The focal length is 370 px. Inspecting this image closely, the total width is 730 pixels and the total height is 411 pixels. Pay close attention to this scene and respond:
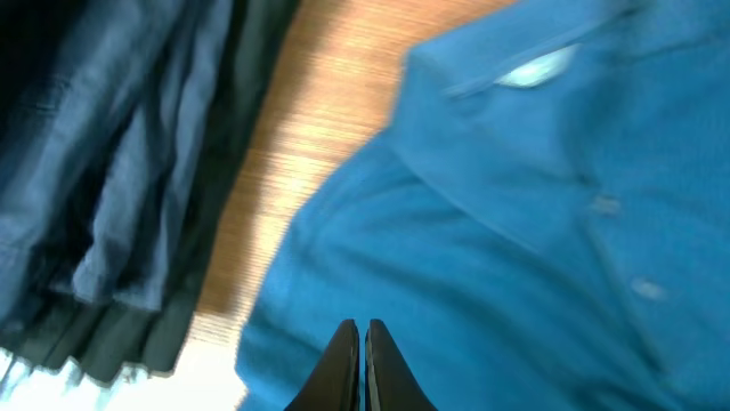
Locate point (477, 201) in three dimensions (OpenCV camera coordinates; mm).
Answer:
(70, -3, 233)

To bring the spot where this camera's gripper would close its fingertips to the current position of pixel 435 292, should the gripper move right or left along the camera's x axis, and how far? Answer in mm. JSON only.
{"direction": "right", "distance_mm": 45}

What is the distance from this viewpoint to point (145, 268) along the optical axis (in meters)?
0.165

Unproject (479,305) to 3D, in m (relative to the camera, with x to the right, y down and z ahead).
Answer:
(0.072, 0.063, 0.233)

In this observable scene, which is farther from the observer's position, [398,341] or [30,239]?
[398,341]

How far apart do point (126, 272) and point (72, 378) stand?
103 millimetres

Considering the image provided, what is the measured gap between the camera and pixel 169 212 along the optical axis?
0.167 m

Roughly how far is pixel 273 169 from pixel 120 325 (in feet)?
0.376

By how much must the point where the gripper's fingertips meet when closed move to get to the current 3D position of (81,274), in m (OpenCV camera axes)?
(-0.115, -0.006, 0.054)

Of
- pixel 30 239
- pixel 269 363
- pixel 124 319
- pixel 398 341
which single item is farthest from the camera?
pixel 398 341

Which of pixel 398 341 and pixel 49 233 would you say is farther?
pixel 398 341

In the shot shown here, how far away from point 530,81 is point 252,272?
0.212 meters

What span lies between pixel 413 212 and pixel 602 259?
4.96 inches

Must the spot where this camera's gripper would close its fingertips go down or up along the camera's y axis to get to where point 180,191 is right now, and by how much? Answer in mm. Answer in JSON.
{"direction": "up", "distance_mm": 41}

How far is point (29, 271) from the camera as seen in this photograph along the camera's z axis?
0.143m

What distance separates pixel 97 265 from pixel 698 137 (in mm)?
342

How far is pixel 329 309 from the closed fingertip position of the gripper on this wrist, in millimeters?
140

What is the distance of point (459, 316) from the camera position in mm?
233

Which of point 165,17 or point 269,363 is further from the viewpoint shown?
point 269,363

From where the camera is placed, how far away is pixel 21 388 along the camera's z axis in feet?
0.677

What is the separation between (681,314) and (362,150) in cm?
23.2

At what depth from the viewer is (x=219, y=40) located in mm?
172

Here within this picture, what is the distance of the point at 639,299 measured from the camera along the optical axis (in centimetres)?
23.6

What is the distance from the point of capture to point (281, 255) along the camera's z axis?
0.754 ft

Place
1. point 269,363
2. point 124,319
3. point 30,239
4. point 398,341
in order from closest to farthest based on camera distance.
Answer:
1. point 30,239
2. point 124,319
3. point 269,363
4. point 398,341

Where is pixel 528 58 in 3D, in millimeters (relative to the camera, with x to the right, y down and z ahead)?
(102, -92, 230)

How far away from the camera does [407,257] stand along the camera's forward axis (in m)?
0.232
